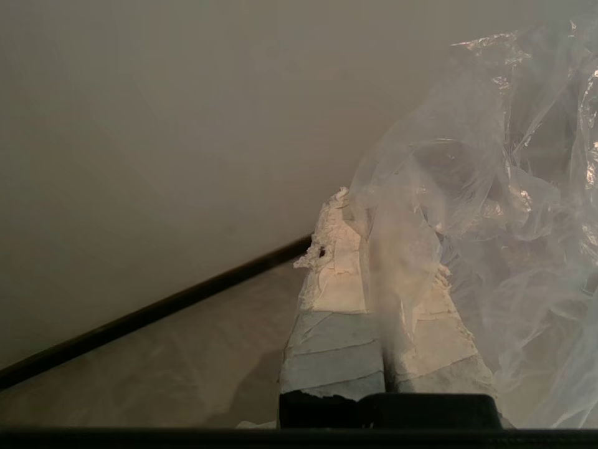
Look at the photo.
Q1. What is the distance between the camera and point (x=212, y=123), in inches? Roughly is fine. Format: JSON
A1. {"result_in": 28}

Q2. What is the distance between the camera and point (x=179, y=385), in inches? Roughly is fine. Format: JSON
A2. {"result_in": 31}

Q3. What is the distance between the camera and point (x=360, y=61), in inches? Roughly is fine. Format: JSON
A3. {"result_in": 26}

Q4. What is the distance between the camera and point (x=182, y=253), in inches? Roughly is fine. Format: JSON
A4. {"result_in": 34}

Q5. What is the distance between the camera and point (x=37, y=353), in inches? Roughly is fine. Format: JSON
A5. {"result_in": 34}

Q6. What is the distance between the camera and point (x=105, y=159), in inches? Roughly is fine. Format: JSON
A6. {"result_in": 27}

